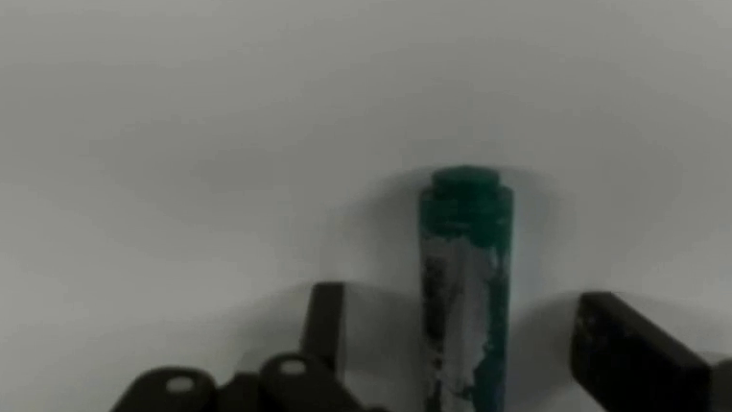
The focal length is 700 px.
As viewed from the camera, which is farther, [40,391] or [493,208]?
[40,391]

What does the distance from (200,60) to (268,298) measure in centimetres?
5.6

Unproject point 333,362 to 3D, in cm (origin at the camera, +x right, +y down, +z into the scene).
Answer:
(-0.6, 2.9, 13.0)

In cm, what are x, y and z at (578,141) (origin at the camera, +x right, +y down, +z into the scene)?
(4.6, -1.4, 15.5)

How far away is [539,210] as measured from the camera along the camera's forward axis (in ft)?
0.521

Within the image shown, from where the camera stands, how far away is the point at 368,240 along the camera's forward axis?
16.0cm

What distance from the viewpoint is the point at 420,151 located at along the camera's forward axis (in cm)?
15.5

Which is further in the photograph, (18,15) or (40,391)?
(40,391)

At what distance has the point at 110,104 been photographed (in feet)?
0.497

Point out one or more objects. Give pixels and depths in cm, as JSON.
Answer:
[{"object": "marker", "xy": [466, 317], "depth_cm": 14.8}]

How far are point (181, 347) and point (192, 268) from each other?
21 millimetres

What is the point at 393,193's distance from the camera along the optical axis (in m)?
0.157

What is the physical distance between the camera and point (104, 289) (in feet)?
0.533

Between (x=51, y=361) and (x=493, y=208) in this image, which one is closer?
(x=493, y=208)

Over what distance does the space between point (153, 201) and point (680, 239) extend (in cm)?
11.9

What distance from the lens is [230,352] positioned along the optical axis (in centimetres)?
16.7

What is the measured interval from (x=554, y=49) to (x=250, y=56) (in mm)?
63

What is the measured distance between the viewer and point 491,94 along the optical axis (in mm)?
152
